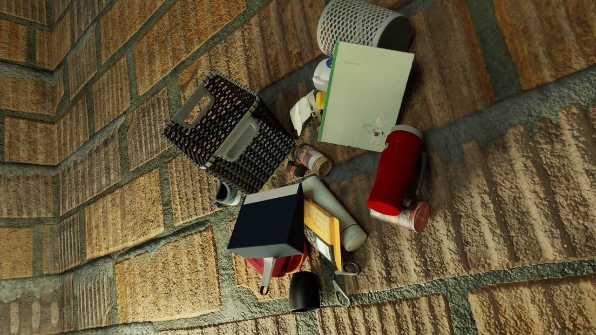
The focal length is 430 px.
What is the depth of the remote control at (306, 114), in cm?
125.6
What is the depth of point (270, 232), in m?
1.099
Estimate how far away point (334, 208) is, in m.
1.111
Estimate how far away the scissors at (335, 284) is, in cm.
114.9
